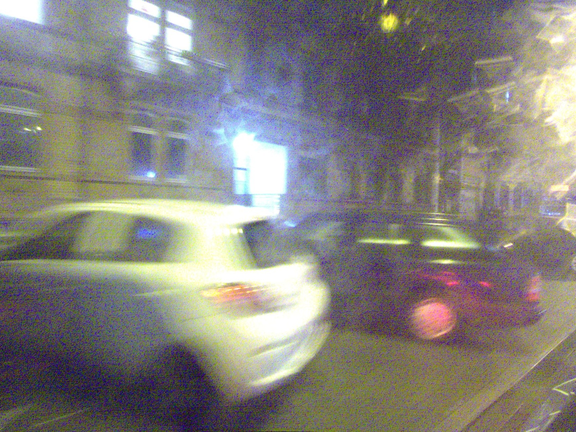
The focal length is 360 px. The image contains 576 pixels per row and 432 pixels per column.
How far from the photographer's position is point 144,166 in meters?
16.4

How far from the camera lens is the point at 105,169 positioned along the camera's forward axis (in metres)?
10.2

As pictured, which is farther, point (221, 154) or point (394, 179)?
point (394, 179)

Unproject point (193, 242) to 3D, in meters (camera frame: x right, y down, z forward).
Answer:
(-0.67, 0.18, 2.54)

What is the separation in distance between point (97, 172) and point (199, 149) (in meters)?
3.36

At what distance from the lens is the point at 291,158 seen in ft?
50.1

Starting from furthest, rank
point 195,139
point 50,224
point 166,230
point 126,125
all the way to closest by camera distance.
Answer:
point 195,139
point 126,125
point 50,224
point 166,230

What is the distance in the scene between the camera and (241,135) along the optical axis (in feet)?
44.7

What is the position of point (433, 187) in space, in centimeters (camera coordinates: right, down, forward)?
(946, -177, 2350)

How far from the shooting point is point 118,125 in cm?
1043

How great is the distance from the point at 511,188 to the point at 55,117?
118 ft

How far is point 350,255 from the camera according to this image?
504 centimetres

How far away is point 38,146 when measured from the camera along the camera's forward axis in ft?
30.7

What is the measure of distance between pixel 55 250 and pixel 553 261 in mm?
11099

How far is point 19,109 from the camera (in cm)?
908

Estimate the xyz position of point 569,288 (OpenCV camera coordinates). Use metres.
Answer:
(5.64, 1.39, 7.35)

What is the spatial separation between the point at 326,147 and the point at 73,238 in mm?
14607

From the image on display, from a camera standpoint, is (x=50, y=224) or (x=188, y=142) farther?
(x=188, y=142)

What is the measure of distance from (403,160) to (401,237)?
17526 millimetres

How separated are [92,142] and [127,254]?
8558 mm

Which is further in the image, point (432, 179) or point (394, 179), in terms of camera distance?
point (432, 179)

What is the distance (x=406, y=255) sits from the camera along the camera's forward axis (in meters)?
4.23

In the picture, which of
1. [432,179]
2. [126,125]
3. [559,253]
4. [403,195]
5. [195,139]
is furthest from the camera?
[432,179]
